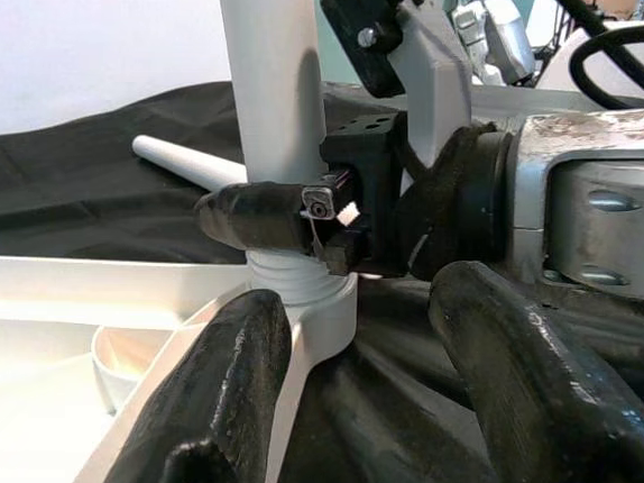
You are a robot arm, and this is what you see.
pixel <273, 129> range from camera (mm): 178
pixel <512, 201> observed depth (mm): 140
closest to lens, pixel <27, 64> or pixel <42, 331>: pixel <42, 331>
